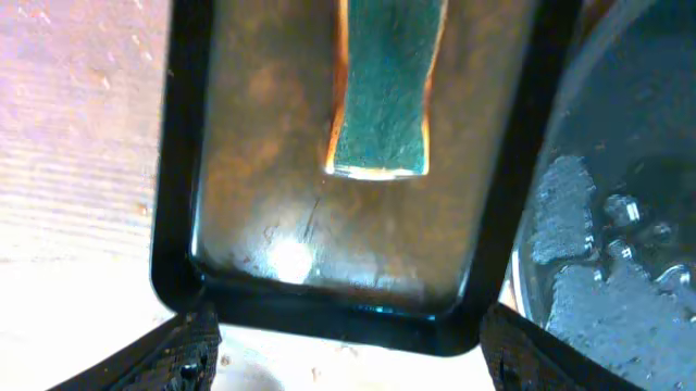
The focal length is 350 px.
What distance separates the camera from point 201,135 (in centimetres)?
20.3

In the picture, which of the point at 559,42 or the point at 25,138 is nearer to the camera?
the point at 559,42

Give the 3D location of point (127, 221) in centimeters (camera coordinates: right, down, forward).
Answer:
(-13.9, 1.6, 21.8)

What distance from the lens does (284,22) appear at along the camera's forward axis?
0.194m

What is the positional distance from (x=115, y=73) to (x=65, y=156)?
60 millimetres

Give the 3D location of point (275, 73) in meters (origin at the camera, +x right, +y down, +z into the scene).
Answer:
(-0.042, -0.069, 0.199)

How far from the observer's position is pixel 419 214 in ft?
0.712

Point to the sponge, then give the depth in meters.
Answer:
[383, 99], 0.176 meters

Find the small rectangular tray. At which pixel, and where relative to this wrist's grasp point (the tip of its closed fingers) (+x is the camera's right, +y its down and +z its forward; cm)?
[273,185], offset (-4.5, -4.0, 11.6)

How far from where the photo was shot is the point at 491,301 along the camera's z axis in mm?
199

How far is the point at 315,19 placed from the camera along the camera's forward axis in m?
0.194

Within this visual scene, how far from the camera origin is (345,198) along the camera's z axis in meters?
0.214

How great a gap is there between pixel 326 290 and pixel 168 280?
9.2cm

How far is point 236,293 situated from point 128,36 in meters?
0.162

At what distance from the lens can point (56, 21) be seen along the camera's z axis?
0.638 feet

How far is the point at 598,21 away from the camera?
0.194 m

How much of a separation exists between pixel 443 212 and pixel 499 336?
0.135 m

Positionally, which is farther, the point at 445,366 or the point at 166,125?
the point at 445,366

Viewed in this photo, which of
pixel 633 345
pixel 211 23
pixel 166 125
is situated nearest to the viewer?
pixel 166 125
